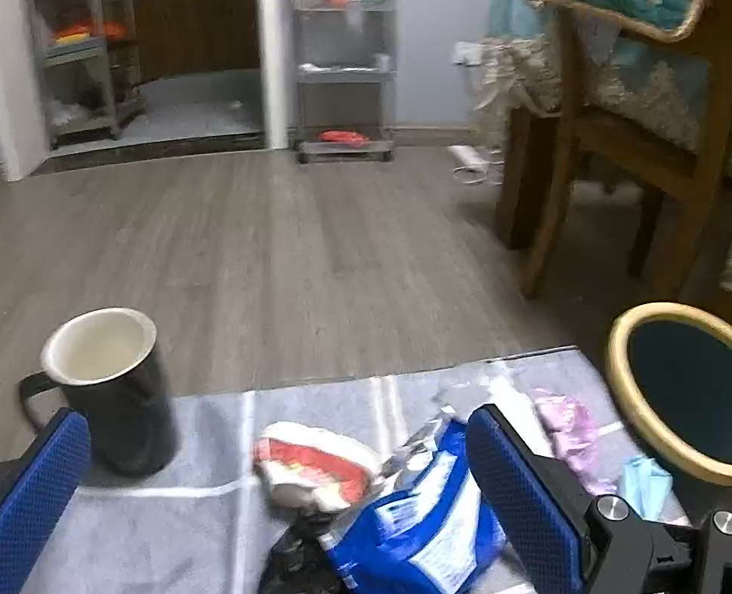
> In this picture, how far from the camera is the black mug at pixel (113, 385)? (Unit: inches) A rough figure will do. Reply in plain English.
Seen from the camera, the black mug at pixel (113, 385) lies at a depth of 10 inches.
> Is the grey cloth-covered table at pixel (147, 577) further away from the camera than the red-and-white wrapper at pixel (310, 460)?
no
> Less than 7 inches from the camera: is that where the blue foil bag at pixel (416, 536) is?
no
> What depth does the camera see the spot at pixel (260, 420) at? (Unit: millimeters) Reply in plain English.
The spot at pixel (260, 420) is at a depth of 377 millimeters.
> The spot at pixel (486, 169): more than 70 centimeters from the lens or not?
yes
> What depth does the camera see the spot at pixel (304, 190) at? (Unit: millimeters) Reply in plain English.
From the lens, the spot at pixel (304, 190) is about 1376 millimeters away.
